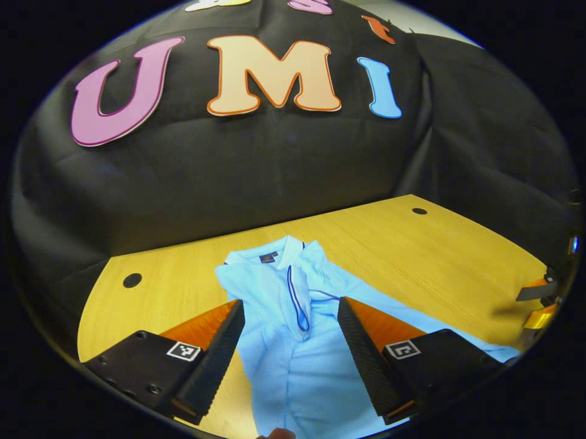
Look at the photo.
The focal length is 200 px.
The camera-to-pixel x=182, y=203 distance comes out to 39.8 centimetres.
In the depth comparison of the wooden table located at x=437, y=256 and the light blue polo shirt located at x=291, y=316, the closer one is the light blue polo shirt.
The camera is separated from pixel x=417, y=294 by 25.0 centimetres.
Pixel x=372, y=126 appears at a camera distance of 46.7 centimetres.
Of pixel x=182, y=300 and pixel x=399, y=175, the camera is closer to pixel x=182, y=300.
